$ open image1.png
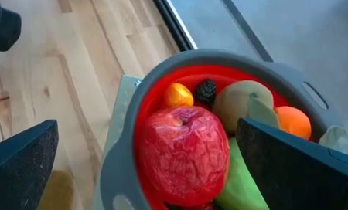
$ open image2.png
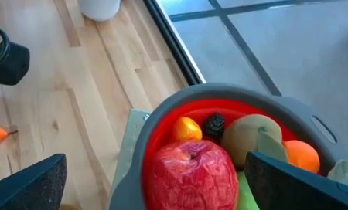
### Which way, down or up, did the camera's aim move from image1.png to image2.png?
up

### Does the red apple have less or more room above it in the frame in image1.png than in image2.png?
less

